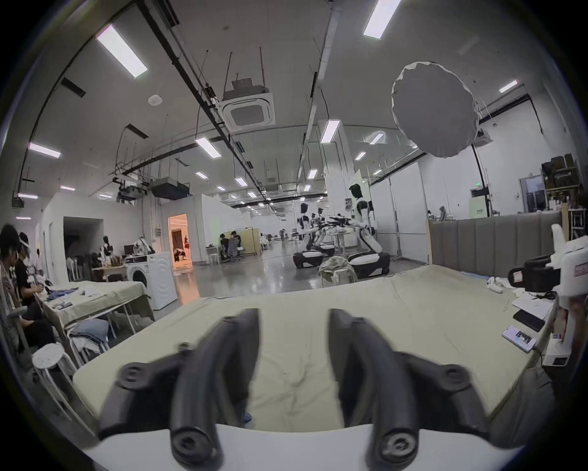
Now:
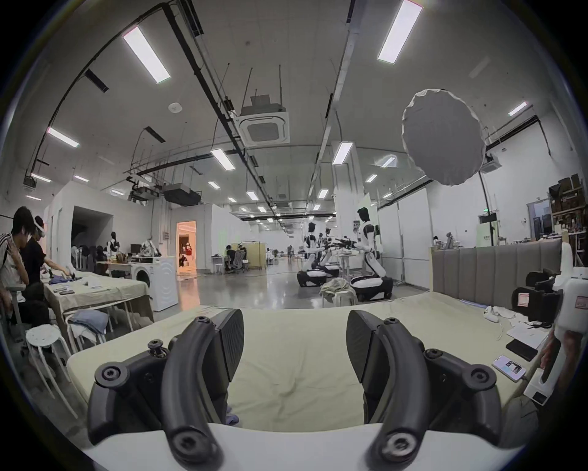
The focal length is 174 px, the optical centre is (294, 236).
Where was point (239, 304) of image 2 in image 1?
[238, 292]
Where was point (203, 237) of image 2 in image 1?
[196, 229]
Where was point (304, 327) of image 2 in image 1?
[306, 309]
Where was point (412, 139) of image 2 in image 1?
[403, 111]
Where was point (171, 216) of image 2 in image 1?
[161, 212]
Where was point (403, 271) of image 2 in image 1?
[399, 246]
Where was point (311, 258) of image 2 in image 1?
[306, 239]
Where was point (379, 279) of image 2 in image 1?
[376, 255]
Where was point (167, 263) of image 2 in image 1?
[162, 259]
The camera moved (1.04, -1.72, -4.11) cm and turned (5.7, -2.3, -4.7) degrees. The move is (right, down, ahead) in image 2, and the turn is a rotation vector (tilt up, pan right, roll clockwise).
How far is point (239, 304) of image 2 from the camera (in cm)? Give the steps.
Match in image 1: (238, 292)
Lens distortion: too large to triangulate
Depth by eye ≈ 285.9 cm
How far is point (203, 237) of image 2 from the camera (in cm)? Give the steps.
Match in image 1: (196, 229)
Lens distortion: too large to triangulate
Depth by eye ≈ 652.0 cm
